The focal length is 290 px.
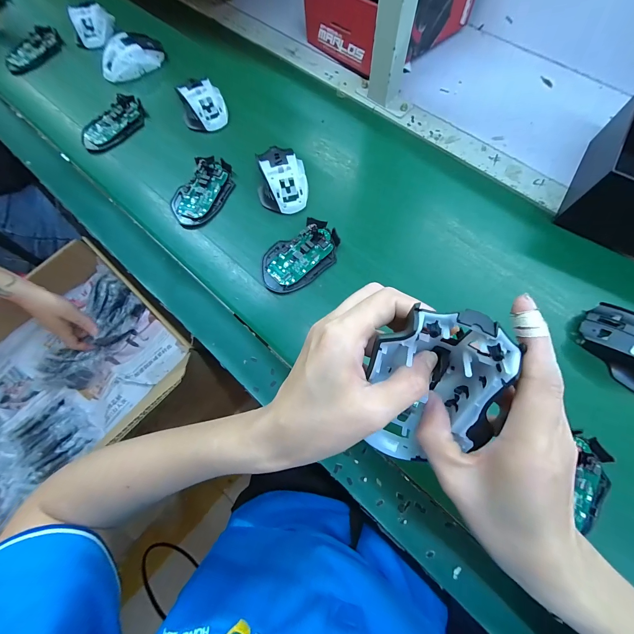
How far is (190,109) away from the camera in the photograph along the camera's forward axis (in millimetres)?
455

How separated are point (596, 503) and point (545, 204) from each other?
369 mm

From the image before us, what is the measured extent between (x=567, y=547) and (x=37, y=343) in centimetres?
85.0

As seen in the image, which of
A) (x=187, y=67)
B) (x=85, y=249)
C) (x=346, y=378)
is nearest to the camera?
(x=346, y=378)

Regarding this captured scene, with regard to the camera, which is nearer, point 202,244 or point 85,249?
point 202,244

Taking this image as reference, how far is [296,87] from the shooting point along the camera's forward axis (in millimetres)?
505

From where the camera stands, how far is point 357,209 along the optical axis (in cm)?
41.8

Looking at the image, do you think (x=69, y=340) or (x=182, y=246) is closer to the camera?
(x=182, y=246)

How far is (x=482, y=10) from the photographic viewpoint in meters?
0.530

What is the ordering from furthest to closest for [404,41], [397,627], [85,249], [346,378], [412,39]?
[85,249] → [412,39] → [404,41] → [397,627] → [346,378]

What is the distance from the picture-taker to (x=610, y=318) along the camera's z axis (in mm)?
329

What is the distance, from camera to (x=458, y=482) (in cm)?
15.9

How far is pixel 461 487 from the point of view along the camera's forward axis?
158mm

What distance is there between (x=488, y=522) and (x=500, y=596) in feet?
0.684

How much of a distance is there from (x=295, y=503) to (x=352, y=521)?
0.263ft

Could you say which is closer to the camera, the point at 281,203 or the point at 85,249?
the point at 281,203

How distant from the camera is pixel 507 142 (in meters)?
0.451

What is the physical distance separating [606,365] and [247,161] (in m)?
0.543

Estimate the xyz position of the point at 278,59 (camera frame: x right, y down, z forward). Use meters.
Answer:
(-0.072, -0.476, 0.531)

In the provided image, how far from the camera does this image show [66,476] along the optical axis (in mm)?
214

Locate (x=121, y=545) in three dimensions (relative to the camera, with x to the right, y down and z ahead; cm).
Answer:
(-65.5, 76.7, 96.3)

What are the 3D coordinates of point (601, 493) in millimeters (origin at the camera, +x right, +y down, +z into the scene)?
(281, 175, 284)

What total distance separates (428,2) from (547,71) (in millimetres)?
248
